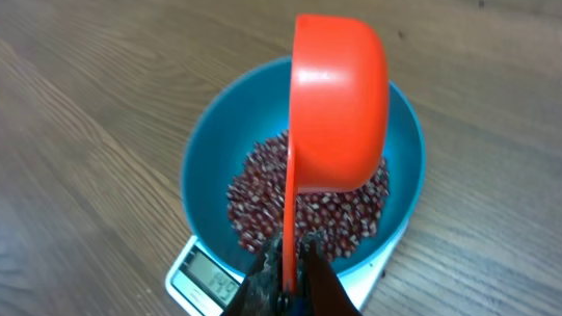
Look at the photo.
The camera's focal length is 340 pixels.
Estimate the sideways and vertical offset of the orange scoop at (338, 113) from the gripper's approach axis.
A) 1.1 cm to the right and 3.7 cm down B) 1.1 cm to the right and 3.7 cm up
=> B) 1.1 cm to the right and 3.7 cm up
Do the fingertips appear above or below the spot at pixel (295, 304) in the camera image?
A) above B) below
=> A) above
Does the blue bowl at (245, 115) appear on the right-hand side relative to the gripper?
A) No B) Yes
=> A) No
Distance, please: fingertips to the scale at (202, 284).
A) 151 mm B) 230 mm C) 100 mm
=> B) 230 mm
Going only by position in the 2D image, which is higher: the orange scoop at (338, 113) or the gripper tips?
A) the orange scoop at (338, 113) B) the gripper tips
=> A) the orange scoop at (338, 113)
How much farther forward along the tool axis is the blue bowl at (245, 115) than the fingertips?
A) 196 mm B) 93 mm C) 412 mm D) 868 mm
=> A) 196 mm
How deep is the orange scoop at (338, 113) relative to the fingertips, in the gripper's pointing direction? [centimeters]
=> 1.5 cm
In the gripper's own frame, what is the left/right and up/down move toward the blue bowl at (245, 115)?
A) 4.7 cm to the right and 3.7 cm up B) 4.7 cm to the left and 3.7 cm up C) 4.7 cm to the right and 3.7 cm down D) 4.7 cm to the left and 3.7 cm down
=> D) 4.7 cm to the left and 3.7 cm down
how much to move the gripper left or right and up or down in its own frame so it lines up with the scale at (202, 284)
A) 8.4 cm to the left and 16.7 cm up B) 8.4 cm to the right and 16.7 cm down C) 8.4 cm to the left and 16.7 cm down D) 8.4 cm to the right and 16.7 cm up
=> C) 8.4 cm to the left and 16.7 cm down
